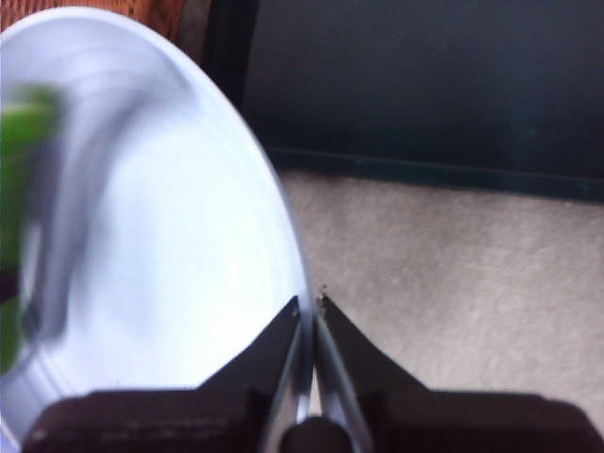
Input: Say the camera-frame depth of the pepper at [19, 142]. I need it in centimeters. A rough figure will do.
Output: Roughly 17 centimeters from the viewpoint.
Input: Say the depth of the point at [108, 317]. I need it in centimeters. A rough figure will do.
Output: Roughly 19 centimeters from the viewpoint.
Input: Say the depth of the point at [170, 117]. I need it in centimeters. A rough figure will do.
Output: Roughly 15 centimeters from the viewpoint.
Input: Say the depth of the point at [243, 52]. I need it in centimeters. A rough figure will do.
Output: Roughly 29 centimeters from the viewpoint.
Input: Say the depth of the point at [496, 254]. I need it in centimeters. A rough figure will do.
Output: Roughly 21 centimeters from the viewpoint.
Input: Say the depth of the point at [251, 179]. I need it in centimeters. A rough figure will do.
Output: Roughly 14 centimeters from the viewpoint.
